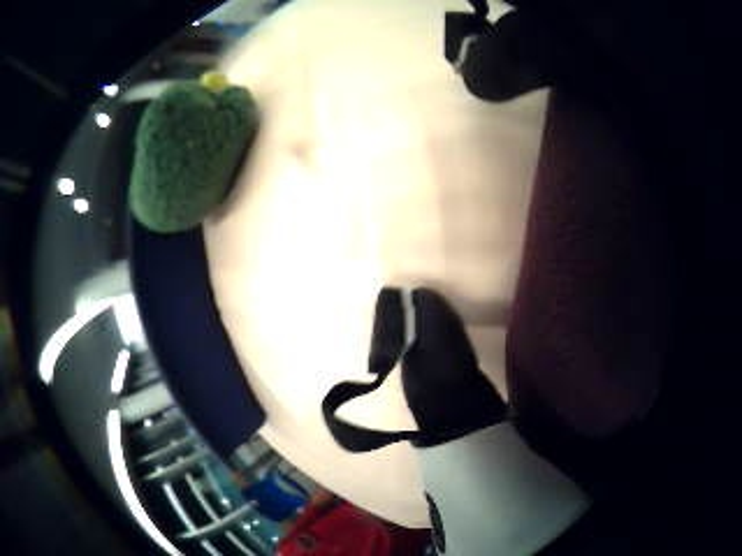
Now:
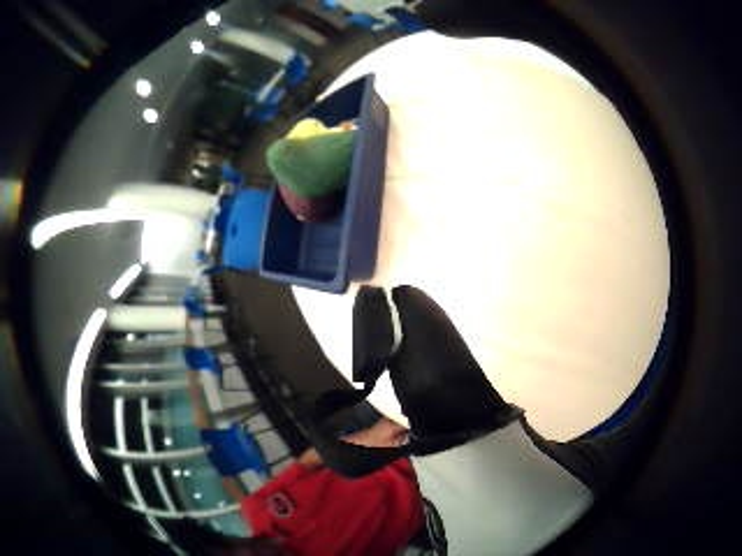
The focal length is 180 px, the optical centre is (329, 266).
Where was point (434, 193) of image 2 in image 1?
[268, 345]
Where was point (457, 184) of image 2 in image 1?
[288, 336]
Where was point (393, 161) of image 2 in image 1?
[218, 285]
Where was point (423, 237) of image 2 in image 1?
[282, 395]
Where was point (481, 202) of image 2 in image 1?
[329, 372]
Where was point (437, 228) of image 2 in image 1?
[289, 390]
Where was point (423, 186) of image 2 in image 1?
[254, 332]
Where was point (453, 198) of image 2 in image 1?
[290, 357]
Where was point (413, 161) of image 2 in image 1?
[233, 288]
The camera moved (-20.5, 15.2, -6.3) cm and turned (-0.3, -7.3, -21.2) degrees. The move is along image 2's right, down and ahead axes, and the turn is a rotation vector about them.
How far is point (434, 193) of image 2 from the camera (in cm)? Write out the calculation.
In image 1: (268, 345)
Lens distortion: too large to triangulate
Depth: about 21.9 cm
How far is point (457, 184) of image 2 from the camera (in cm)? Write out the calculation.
In image 1: (288, 336)
Lens distortion: too large to triangulate
Depth: about 19.6 cm
